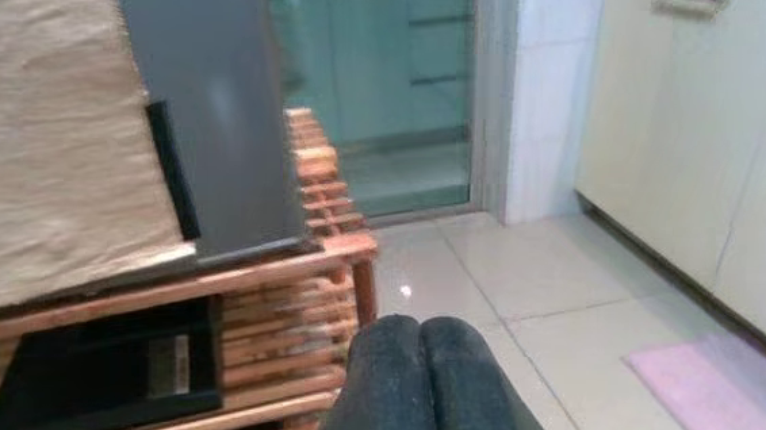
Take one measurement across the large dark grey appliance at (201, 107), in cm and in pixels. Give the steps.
True span ≈ 9.2 cm
Edge pixels: (157, 117), (281, 91)
Span in the image = √((281 - 157)² + (117 - 91)²) = 127 px
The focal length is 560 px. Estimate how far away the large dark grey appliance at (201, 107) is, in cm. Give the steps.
Depth = focal length · true span / span in the image = 560 · 9.2 / 127 = 40.6 cm
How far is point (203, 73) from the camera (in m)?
0.39
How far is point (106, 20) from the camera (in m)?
0.36
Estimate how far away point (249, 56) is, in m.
0.40
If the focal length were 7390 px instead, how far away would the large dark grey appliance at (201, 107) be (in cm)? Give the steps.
Depth = focal length · true span / span in the image = 7390 · 9.2 / 127 = 535.3 cm
